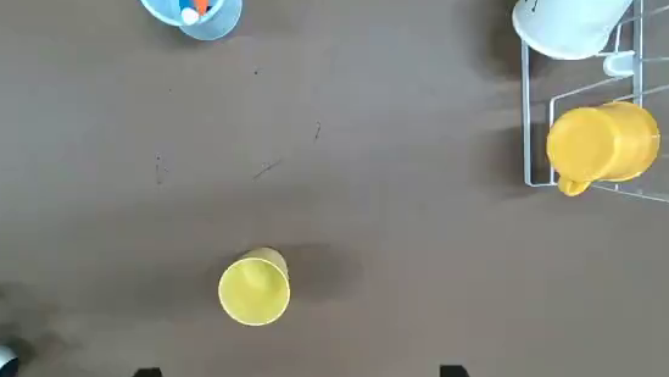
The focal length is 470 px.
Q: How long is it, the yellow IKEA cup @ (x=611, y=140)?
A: About 10.0 centimetres, I think.
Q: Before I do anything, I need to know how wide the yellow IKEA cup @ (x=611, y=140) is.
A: 7.1 centimetres or so.
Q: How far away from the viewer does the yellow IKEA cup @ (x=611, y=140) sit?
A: It's 39.7 centimetres away.
